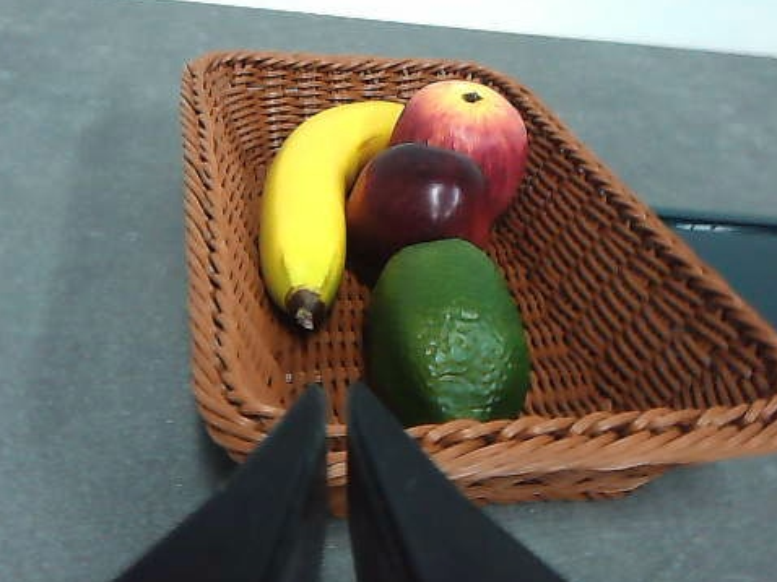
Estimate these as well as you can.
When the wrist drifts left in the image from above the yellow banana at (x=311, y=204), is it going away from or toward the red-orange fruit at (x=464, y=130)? away from
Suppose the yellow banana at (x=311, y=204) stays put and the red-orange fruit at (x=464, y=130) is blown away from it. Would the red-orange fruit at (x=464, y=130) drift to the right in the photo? yes
